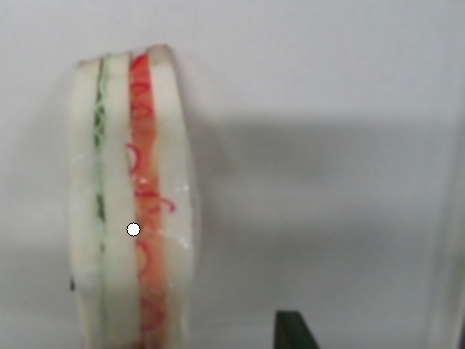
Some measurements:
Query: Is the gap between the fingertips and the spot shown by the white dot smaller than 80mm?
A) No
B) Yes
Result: B
